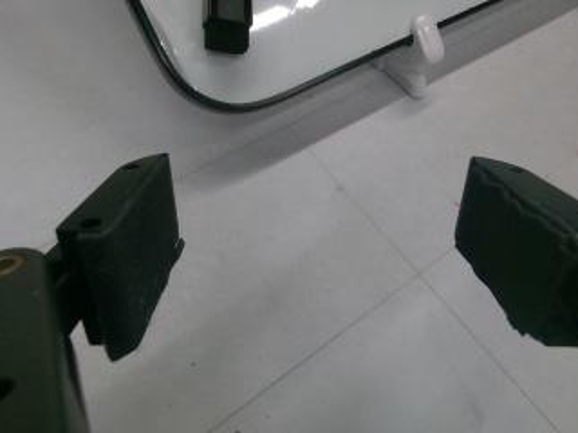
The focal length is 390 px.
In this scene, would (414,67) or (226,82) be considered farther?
(414,67)

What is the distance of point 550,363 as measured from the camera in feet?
0.465

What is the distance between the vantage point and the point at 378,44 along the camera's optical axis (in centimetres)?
17.5

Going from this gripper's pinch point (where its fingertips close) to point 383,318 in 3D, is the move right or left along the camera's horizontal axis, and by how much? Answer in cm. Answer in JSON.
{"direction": "right", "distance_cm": 2.9}

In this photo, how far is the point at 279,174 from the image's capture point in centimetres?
17.8

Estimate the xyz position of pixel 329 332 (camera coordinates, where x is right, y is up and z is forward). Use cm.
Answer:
(1.5, -4.3, 14.3)

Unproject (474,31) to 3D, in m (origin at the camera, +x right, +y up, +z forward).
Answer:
(0.114, 0.114, 0.237)

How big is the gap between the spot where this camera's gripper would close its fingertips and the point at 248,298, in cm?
5.8

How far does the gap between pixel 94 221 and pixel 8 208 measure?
4.56 inches

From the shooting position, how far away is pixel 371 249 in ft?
0.529

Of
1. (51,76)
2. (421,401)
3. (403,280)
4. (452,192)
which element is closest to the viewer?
(421,401)

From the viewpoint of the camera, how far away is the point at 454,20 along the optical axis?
192 mm

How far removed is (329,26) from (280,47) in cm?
2.5

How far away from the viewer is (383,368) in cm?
13.8

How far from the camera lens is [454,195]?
17.7 centimetres

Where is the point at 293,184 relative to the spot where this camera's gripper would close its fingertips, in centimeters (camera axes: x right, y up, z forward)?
(-0.4, 1.0, 6.7)

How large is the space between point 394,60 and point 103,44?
0.157m

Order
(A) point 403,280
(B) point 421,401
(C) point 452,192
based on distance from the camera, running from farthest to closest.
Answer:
(C) point 452,192
(A) point 403,280
(B) point 421,401

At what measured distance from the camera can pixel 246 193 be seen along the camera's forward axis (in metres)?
0.171

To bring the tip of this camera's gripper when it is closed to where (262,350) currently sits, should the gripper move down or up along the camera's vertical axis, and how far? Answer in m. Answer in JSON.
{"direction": "down", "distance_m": 0.052}

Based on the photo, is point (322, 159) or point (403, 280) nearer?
point (403, 280)

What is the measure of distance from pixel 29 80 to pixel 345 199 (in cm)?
16.9

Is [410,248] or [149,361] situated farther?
[410,248]

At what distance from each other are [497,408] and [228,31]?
16.2 centimetres

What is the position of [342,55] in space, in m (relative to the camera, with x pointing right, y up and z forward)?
(0.023, 0.070, 0.168)

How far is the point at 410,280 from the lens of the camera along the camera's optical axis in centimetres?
15.5

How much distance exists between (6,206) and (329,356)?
0.143 meters
